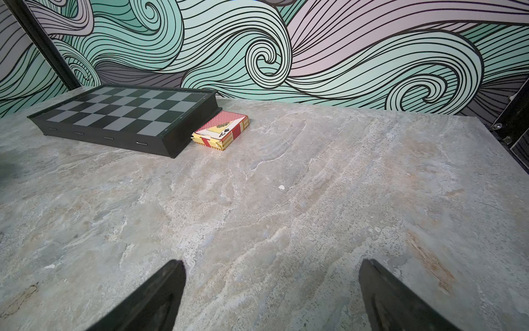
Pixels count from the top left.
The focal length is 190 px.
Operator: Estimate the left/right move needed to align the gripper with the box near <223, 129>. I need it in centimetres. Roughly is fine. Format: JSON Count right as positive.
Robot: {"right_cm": -8}
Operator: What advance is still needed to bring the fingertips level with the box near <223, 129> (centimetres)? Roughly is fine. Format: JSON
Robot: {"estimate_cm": 26}
